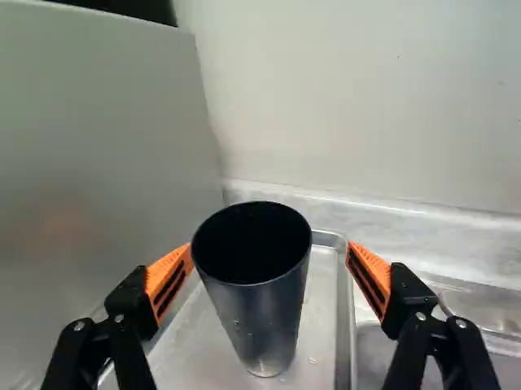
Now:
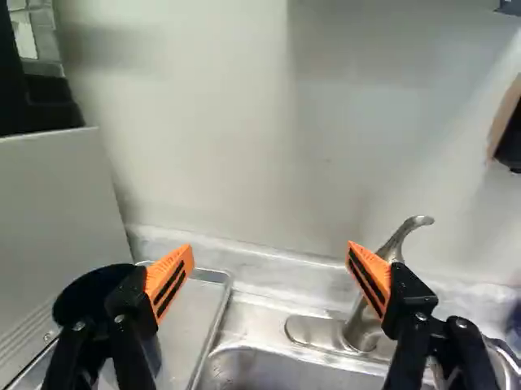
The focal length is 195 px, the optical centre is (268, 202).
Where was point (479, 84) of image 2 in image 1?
out of view
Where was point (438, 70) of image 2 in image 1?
out of view
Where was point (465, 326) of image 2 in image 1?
on the gripper
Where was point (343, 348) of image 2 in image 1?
out of view
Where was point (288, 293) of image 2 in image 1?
[427, 263]
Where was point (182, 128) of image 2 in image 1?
[292, 28]
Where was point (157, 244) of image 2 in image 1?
[252, 198]
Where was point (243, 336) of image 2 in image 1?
hidden
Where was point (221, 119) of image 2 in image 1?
out of view
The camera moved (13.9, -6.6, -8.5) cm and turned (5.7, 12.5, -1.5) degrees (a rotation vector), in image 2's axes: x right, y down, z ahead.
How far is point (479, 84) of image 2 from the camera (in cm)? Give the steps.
In image 1: out of view, so can't triangulate
Estimated depth ≈ 26.2 cm
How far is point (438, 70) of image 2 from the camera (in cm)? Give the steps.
In image 1: out of view, so can't triangulate
Estimated depth ≈ 26.4 cm
